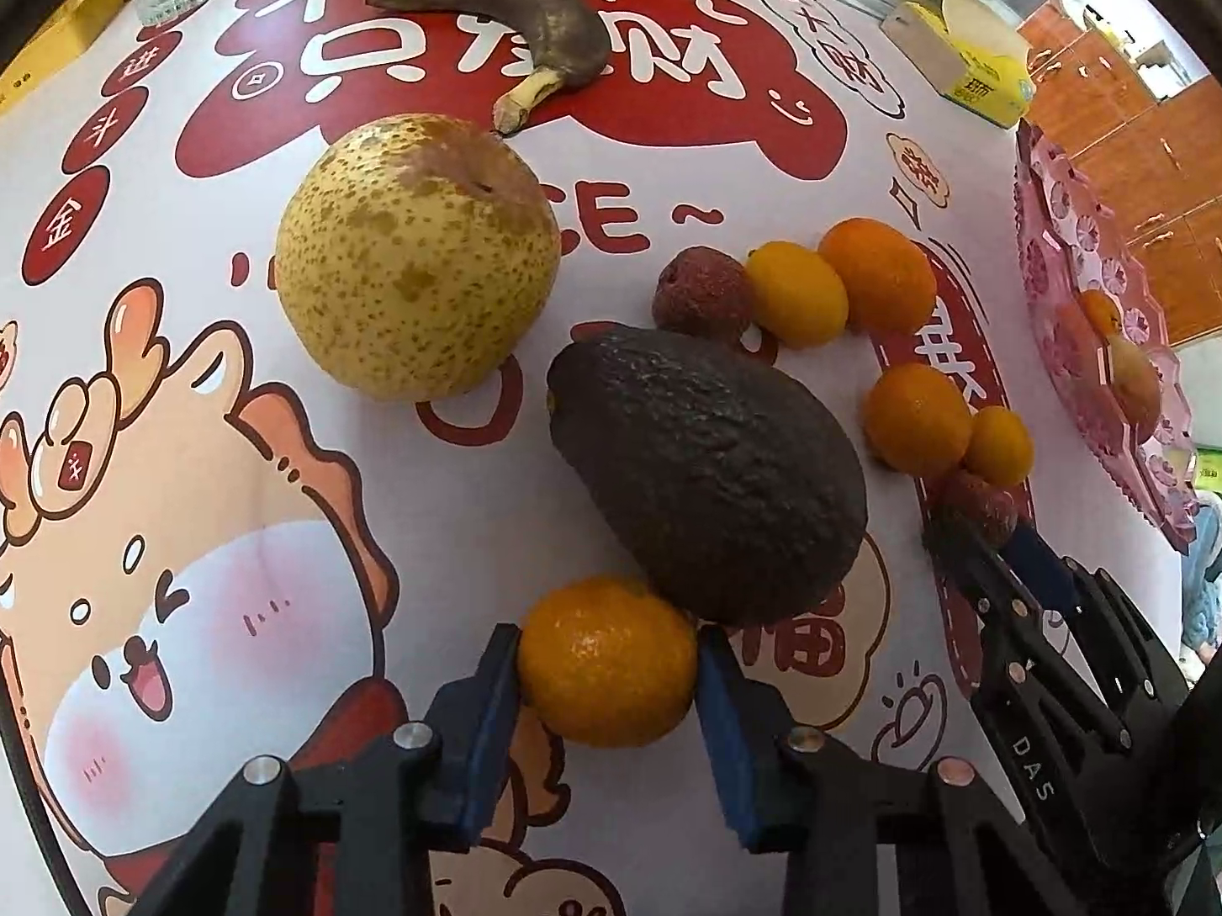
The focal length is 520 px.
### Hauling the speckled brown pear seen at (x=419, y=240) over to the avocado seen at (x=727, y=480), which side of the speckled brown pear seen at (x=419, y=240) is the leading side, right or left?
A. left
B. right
B.

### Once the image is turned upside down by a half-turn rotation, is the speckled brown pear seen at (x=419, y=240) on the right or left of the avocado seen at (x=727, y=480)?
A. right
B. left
A.

